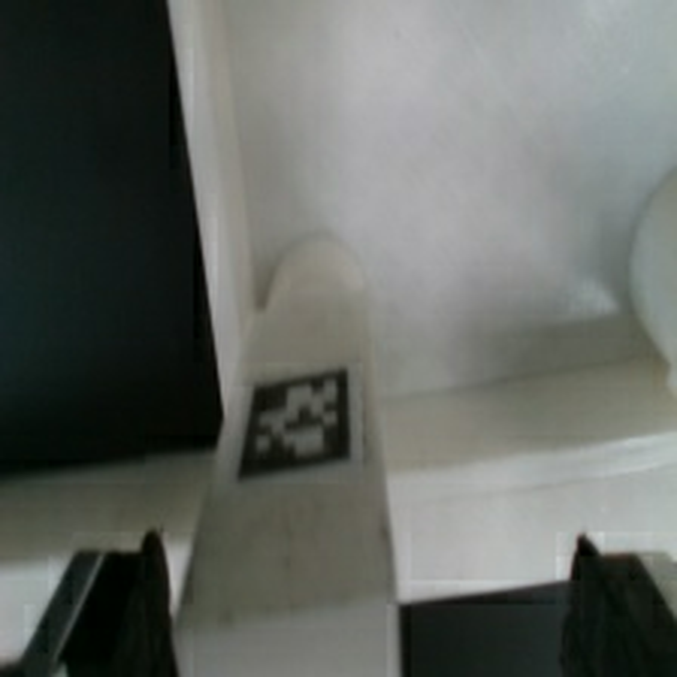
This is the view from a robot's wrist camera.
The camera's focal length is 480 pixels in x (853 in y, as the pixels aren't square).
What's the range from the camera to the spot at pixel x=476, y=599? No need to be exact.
~18cm
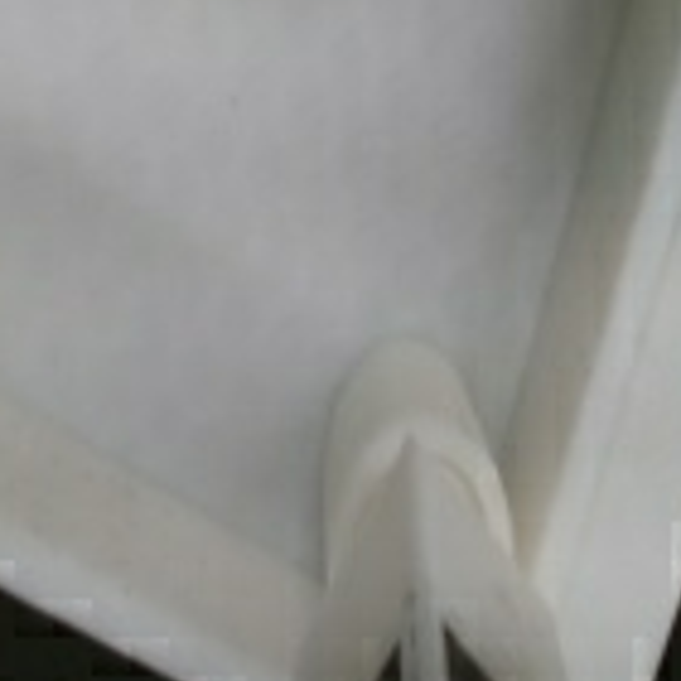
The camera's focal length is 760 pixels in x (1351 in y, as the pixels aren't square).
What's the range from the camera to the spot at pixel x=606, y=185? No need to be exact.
~14cm
